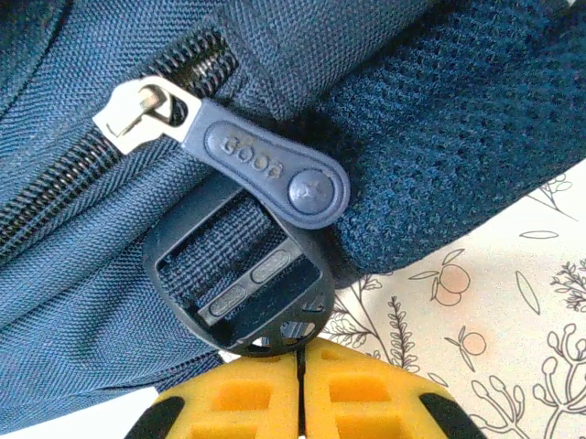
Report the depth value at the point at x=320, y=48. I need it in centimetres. about 6.1 centimetres
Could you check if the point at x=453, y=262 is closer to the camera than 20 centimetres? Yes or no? yes
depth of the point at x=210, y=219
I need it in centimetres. about 6.7 centimetres
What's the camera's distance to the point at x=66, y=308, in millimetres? about 76 millimetres
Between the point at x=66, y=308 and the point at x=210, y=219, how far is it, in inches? about 1.6 inches
